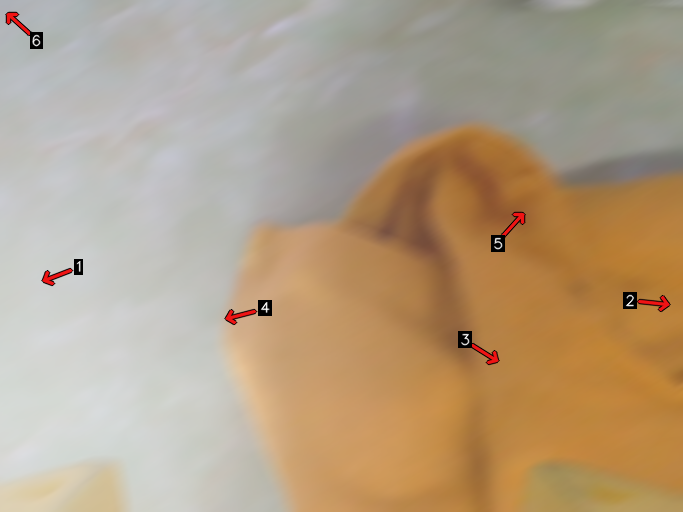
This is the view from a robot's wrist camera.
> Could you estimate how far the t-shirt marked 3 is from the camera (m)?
0.184
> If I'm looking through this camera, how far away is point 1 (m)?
0.283
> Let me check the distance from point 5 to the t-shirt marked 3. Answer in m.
0.053
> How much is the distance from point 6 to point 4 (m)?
0.229
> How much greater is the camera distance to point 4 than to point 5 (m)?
0.051
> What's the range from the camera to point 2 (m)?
0.195
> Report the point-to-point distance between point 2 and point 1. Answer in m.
0.264
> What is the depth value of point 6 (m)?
0.332
